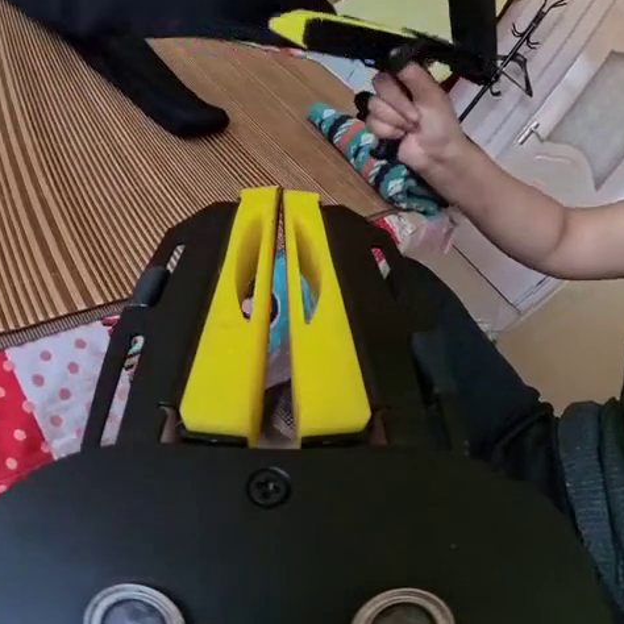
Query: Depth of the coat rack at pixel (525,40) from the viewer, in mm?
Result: 1731 mm
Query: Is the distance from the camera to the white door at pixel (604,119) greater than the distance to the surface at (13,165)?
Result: yep
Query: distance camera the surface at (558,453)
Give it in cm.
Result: 40.9 cm
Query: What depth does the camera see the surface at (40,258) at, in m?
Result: 0.290 m
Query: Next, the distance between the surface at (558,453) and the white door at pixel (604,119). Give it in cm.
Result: 262.8 cm
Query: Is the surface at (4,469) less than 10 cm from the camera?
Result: nope
